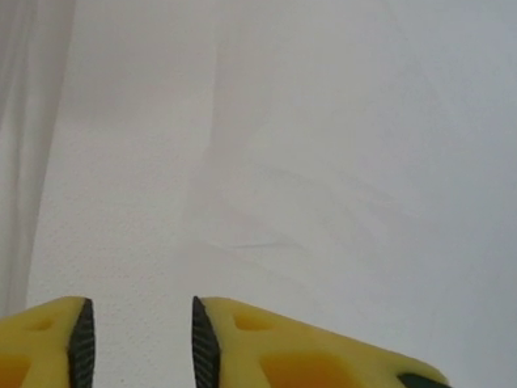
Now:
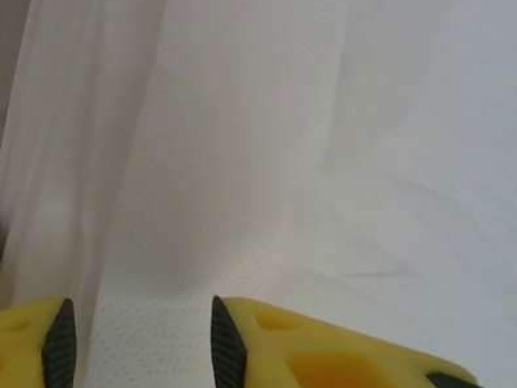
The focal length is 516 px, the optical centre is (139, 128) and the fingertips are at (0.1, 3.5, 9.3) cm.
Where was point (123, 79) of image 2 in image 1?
[42, 99]
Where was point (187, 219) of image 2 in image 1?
[98, 204]
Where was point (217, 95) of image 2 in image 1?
[115, 108]
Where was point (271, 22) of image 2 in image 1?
[154, 52]
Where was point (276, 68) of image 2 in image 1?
[161, 87]
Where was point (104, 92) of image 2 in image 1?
[28, 110]
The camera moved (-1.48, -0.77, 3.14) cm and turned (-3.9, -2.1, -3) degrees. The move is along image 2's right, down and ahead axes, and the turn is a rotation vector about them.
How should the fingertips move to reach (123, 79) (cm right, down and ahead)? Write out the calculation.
Same point in image 1: (42, 99)
Lens distortion: small
Without the rotation = (42, 99) rotated by (3.9, 2.1, 3) degrees = (63, 59)
Parallax in x = 63 − 123 = -60 px
Pixels from centre = 63 − 139 = -76 px
Depth = (focal length × move right − pixels from centre × move ahead) ÷ parallax = (516 × (-1.48) − (-76) × 3.14) ÷ (-60) = (-763.68 − (-238.64)) ÷ (-60) = -525.04 ÷ (-60) = 8.8 cm
Right of the camera = (x − centre x) × depth ÷ focal length = (123 − 139) × 8.8 ÷ 516 = -0.3 cm
Down from the camera = (y − centre y) × depth ÷ focal length = (79 − 128) × 8.8 ÷ 516 = -0.8 cm
From the fingertips = (right, down, depth) − fingertips = (-0.3, -0.8, 8.8) − (0.1, 3.5, 9.3) = (-0.4, -4.3, -0.5) cm
Between the fingers? no
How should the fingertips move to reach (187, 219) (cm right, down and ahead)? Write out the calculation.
Same point in image 1: (98, 204)
Lens distortion: small
Without the rotation = (98, 204) rotated by (3.9, 2.1, 3) degrees = (114, 167)
Parallax in x = 114 − 187 = -73 px
Pixels from centre = 114 − 139 = -25 px
Depth = (focal length × move right − pixels from centre × move ahead) ÷ parallax = (516 × (-1.48) − (-25) × 3.14) ÷ (-73) = (-763.68 − (-78.5)) ÷ (-73) = -685.18 ÷ (-73) = 9.4 cm
Right of the camera = (x − centre x) × depth ÷ focal length = (187 − 139) × 9.4 ÷ 516 = 0.9 cm
Down from the camera = (y − centre y) × depth ÷ focal length = (219 − 128) × 9.4 ÷ 516 = 1.7 cm
From the fingertips = (right, down, depth) − fingertips = (0.9, 1.7, 9.4) − (0.1, 3.5, 9.3) = (0.8, -1.8, 0.1) cm
Between the fingers? maybe
